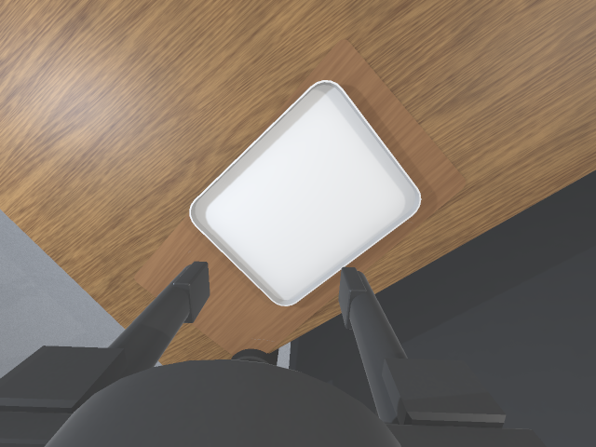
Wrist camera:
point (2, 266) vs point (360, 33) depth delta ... 1043 mm.
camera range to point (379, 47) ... 328 mm.
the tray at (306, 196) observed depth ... 382 mm.
